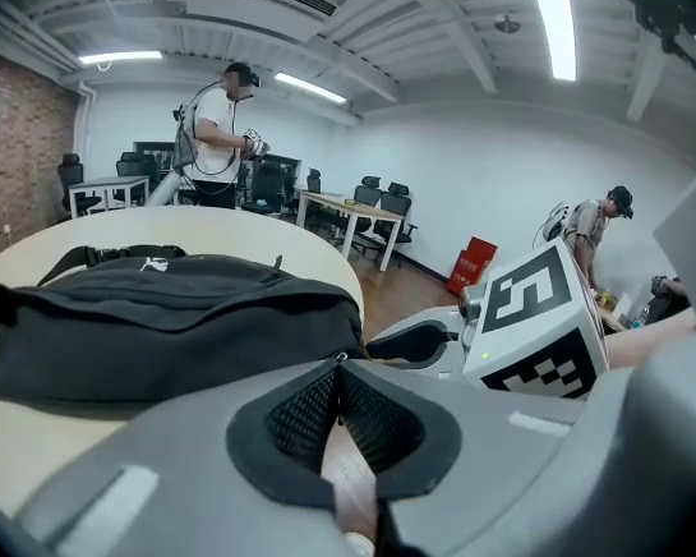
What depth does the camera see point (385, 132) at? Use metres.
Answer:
3.12
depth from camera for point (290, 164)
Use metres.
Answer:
3.99
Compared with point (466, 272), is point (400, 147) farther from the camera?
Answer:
Yes.
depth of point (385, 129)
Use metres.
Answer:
3.11
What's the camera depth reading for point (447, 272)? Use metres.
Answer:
2.71
